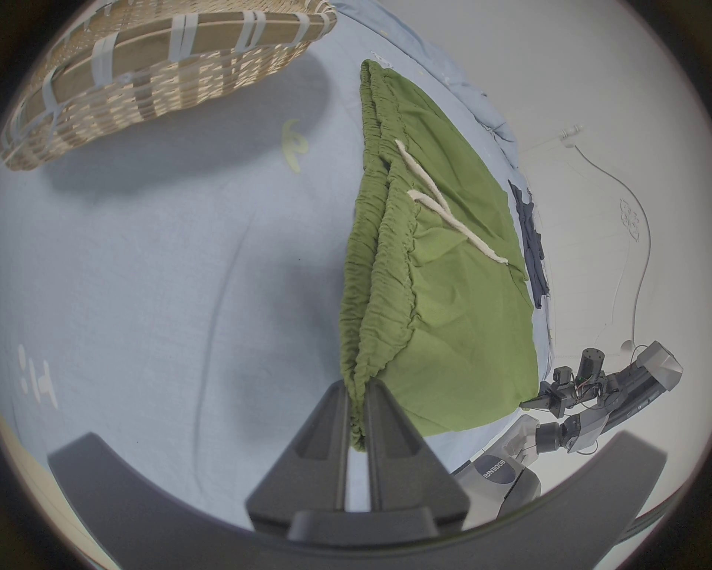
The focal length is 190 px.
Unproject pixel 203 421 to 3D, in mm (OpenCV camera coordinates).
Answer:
(-77, 69, 67)

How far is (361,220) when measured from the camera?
123 millimetres

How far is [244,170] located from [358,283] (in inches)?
3.85

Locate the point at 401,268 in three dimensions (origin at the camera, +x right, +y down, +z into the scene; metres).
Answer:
(0.027, -0.010, 0.113)

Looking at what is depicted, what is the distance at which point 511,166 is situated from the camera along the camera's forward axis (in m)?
0.674

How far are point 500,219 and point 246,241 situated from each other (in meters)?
0.310

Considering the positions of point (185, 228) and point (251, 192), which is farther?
point (251, 192)

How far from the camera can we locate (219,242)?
0.085m

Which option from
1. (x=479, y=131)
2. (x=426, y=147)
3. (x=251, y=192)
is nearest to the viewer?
(x=251, y=192)

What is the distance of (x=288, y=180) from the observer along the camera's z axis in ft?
0.359

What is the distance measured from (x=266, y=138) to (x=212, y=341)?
0.426 feet

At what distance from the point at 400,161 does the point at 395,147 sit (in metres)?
0.017

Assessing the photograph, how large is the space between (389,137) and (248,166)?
122 mm

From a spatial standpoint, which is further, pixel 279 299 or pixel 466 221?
pixel 466 221

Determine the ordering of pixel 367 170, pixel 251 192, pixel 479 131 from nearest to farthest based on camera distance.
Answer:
pixel 251 192 → pixel 367 170 → pixel 479 131

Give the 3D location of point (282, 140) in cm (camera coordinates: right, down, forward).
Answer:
(-5.1, -10.1, 10.9)

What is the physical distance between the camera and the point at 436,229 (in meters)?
0.149

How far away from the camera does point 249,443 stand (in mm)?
77

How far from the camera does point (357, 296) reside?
0.354 feet

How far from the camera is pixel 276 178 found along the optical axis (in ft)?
0.345

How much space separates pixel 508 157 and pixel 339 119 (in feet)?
3.238

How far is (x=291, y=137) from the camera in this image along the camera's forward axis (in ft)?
0.371

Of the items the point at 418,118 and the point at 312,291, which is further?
the point at 418,118
